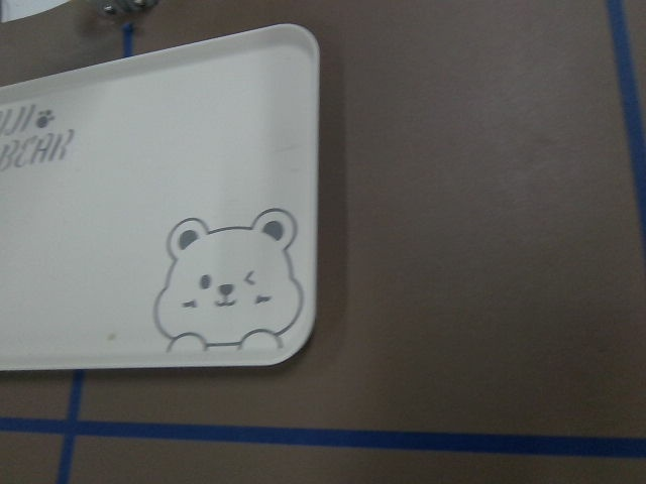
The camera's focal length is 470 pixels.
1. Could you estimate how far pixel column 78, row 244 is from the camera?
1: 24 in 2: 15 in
2
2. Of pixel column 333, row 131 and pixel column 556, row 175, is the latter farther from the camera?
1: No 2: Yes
1
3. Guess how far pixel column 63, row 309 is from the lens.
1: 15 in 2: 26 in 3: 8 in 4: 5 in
1
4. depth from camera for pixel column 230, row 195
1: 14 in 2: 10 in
1
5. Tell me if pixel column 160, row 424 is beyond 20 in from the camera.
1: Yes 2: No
2
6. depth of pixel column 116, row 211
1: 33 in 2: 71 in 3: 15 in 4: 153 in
3
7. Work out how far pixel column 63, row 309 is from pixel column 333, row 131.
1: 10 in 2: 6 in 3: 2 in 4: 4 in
1
